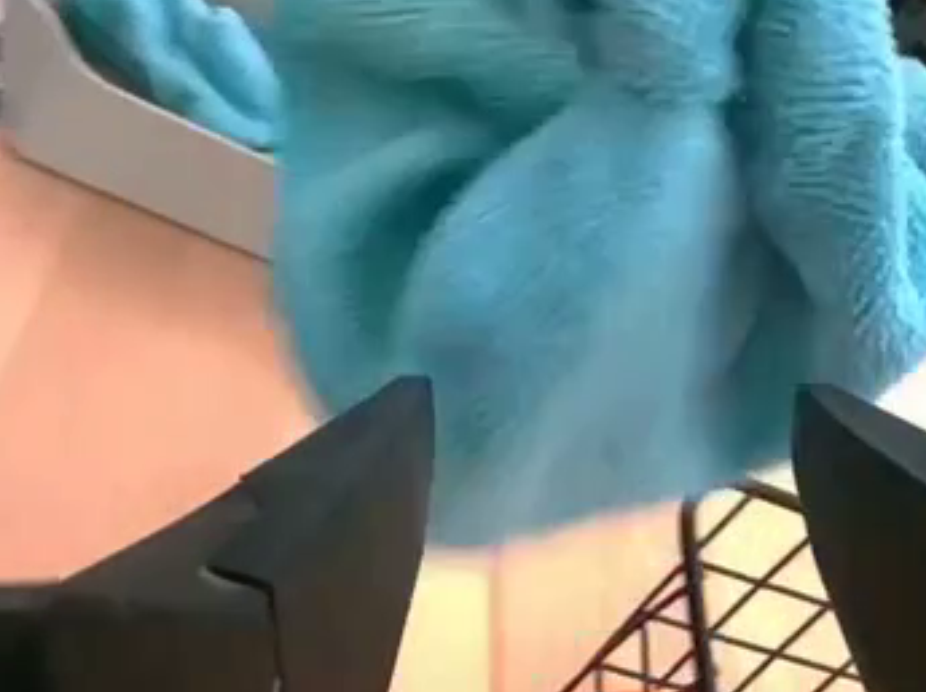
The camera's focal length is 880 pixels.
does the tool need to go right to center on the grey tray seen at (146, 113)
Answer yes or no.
no
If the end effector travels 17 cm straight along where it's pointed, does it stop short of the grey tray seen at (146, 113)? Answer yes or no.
yes
